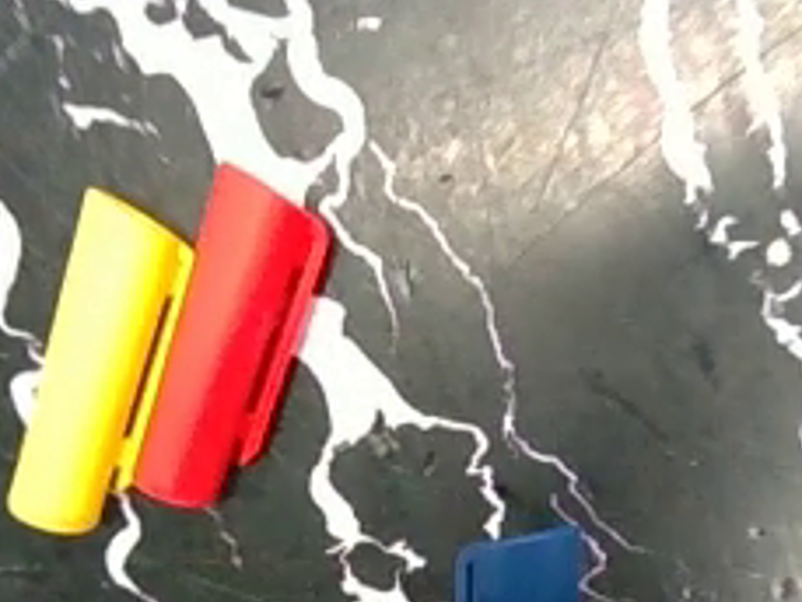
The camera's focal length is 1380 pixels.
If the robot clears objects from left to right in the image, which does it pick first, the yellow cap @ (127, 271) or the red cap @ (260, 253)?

The yellow cap

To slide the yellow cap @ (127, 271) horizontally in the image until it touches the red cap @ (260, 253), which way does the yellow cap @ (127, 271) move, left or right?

Right

